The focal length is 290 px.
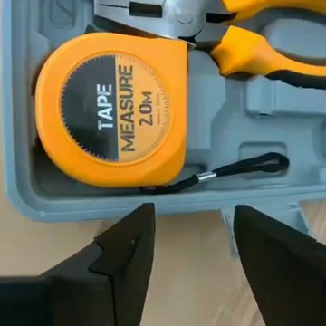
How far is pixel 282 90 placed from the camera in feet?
0.47

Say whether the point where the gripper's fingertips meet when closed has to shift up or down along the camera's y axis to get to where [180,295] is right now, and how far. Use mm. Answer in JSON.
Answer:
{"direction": "down", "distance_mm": 46}

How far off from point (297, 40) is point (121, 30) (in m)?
0.09

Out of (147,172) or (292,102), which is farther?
(292,102)

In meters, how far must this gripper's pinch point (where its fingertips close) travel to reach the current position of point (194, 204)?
0.01

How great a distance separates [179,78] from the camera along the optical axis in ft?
0.39

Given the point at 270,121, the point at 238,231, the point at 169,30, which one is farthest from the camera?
the point at 270,121

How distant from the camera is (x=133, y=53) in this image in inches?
4.49

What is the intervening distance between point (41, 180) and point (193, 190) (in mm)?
64

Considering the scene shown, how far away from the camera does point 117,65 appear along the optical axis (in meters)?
0.11

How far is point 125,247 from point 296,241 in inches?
1.69

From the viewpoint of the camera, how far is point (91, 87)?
0.11 metres

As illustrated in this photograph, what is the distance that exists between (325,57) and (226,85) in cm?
6.0

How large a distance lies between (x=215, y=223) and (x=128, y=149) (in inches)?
2.70

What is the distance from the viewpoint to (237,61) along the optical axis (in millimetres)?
135

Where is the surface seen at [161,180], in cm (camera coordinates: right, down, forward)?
(0.0, 0.7, 11.8)

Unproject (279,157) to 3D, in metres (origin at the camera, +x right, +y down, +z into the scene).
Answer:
(0.059, -0.003, 0.146)

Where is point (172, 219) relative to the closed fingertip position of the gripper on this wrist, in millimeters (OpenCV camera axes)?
(-9, 8, 37)

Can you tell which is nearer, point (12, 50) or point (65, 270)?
point (65, 270)

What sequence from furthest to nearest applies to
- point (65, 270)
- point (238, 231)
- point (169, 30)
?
point (169, 30)
point (238, 231)
point (65, 270)

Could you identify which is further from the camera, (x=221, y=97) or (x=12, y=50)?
(x=221, y=97)

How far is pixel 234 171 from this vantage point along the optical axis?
5.39 inches

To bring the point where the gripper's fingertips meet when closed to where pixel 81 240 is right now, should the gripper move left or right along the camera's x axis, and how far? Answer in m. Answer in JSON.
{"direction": "left", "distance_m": 0.050}

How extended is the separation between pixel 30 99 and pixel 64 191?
0.04 metres

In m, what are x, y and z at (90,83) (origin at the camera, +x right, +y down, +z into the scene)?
(-0.027, -0.030, 0.109)

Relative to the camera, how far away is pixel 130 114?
0.11 m

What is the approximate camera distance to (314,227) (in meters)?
0.17
